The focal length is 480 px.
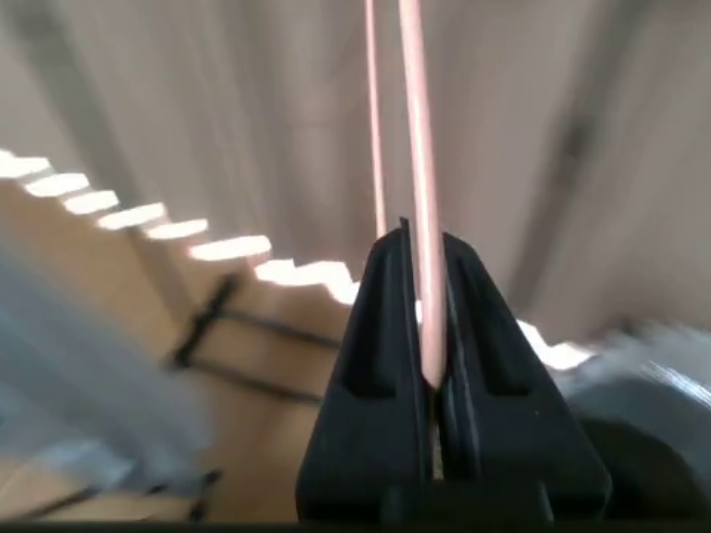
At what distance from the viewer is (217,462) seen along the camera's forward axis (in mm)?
1047

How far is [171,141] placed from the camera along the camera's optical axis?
110.9 centimetres

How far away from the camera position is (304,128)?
97.2 cm

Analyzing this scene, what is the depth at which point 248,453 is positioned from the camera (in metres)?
1.052

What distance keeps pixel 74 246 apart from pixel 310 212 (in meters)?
0.708

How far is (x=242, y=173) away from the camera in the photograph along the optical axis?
1130 millimetres

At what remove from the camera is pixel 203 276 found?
1.317 m

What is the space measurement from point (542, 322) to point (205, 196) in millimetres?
897

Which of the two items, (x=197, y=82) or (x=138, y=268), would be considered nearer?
(x=197, y=82)

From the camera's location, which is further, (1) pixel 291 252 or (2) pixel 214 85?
(1) pixel 291 252

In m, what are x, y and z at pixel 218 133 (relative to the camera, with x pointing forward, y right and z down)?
(1.054, -0.290, -0.284)

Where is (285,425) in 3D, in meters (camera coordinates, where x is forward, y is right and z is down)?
(1.079, -0.153, 0.354)

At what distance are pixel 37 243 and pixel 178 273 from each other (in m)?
0.430

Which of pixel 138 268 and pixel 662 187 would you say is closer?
pixel 662 187

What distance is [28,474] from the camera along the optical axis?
3.517ft

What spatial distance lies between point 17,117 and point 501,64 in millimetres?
1157

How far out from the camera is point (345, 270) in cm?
128.3

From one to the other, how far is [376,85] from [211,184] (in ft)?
1.738

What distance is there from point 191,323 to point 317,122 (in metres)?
0.612

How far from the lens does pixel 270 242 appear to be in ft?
4.289

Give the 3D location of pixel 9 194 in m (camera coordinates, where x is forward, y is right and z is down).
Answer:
(1.498, -1.031, -0.215)
